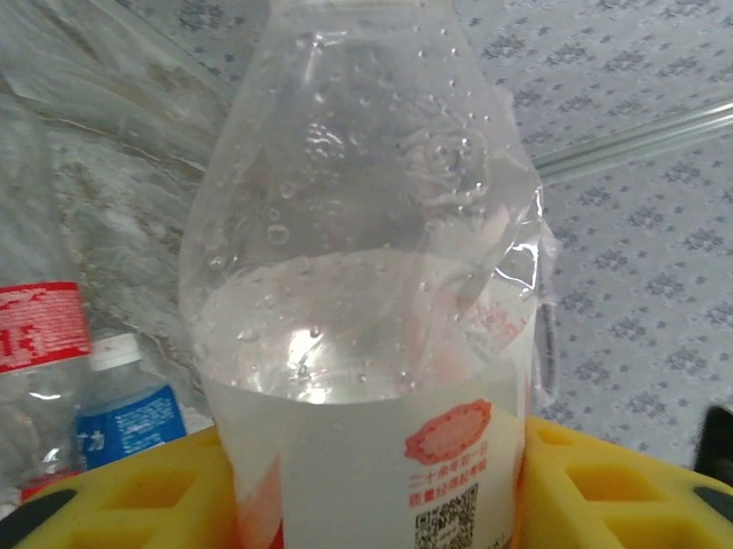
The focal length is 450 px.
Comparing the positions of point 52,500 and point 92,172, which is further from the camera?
point 92,172

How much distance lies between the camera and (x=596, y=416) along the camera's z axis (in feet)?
2.296

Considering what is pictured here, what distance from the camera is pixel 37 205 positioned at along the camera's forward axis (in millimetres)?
316

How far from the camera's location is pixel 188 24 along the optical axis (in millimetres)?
471

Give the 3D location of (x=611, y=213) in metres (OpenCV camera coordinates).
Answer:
(0.402, -0.104, 0.751)

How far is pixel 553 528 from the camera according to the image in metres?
0.062

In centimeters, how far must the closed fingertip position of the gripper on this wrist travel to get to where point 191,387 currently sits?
35.1

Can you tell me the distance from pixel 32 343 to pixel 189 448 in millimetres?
228

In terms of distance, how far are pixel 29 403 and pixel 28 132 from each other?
0.639 ft

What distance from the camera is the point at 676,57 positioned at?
0.585 meters

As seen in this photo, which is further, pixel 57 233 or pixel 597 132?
pixel 597 132

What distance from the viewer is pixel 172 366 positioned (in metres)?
0.384

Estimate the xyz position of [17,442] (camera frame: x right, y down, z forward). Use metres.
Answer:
(-0.218, 0.103, 0.273)

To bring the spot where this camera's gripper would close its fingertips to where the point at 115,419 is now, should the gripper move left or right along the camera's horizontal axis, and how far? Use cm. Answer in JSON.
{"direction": "left", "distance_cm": 16.3}

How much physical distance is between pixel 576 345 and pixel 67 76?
74.7 cm

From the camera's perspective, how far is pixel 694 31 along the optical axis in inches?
21.48

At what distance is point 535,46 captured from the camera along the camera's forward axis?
54.5 centimetres

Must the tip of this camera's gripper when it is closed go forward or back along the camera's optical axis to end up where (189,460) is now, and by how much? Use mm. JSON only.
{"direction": "back", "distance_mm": 21}

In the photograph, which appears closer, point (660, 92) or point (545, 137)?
point (660, 92)

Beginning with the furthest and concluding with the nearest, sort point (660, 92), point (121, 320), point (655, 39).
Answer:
point (660, 92) → point (655, 39) → point (121, 320)

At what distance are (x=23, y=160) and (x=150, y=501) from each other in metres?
0.344

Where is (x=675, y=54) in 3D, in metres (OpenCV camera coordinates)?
(0.396, -0.289, 0.580)

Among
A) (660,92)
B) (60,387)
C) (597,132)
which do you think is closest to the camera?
(60,387)

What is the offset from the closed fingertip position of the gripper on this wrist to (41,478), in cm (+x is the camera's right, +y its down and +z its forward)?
(-19.3, 8.3, 16.5)

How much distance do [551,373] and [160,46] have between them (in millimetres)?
505

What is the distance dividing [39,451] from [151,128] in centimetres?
28.5

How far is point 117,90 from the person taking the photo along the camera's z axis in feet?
1.294
